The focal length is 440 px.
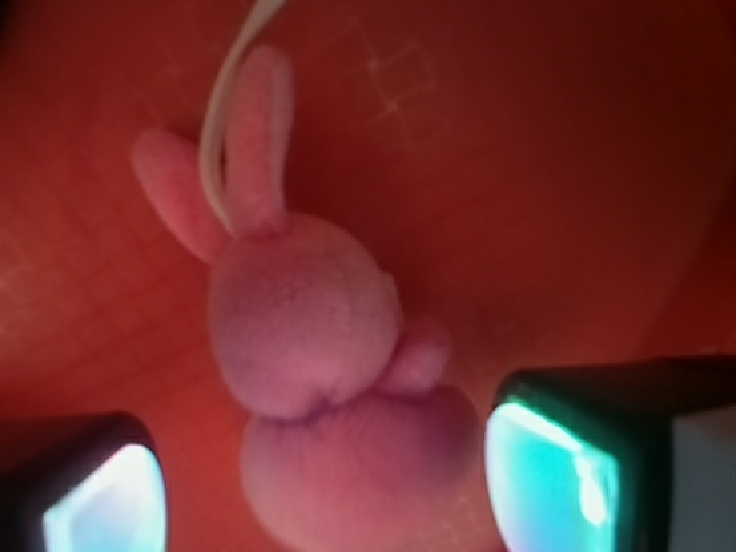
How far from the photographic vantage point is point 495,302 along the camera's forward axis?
10.2cm

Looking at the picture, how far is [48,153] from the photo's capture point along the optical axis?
0.07m

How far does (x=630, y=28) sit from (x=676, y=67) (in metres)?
0.01

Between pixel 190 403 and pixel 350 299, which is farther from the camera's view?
pixel 190 403

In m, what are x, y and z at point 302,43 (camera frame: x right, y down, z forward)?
(-0.011, -0.041, 0.076)

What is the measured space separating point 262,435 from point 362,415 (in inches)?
0.66

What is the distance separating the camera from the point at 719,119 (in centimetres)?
9.4

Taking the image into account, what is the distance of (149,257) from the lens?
8.5 cm

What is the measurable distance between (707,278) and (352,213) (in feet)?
0.28

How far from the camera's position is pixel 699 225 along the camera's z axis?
0.10 metres

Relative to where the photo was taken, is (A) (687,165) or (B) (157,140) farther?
(A) (687,165)

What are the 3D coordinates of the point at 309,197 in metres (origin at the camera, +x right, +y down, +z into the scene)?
(-0.011, -0.016, 0.087)

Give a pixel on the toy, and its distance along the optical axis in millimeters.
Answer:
(314, 358), 64 millimeters

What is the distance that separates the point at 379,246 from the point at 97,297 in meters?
0.06

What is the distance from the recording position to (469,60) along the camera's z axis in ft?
0.27

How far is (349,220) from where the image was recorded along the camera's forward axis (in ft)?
0.29

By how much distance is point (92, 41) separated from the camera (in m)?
0.07
